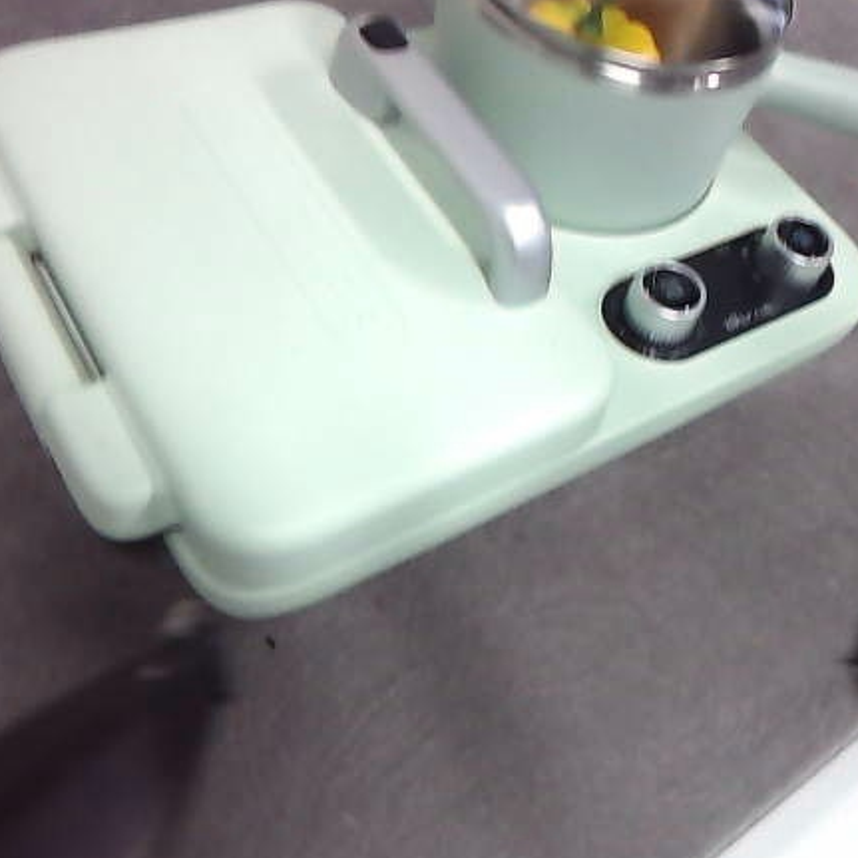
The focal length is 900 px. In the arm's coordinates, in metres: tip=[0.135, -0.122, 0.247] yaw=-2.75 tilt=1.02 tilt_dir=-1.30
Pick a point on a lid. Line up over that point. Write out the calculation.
Lid: at (645, 18)
Going straight down, the gripper lands: below the image
Gap right in the image ≈ 0.067 m
Gap up in the image ≈ 0.361 m
Image right, in the arm's axes = (cos(yaw), sin(yaw)) = (cos(-2.75), sin(-2.75)) = (-0.924, -0.382)
Image up, in the arm's axes = (-sin(yaw), cos(yaw)) = (0.382, -0.924)
Move = gap right × image right + gap up × image up = 0.067 × (-0.924, -0.382) + 0.361 × (0.382, -0.924) = (0.076, -0.359) m
New position = tip + move = (0.135, -0.122) + (0.076, -0.359) = (0.211, -0.481) m
Distance to move = √(0.076² + (-0.359)²) = 0.367 m
Lined up before moving (within 0.02 m)? 0.367 ≥ 0.02, so no
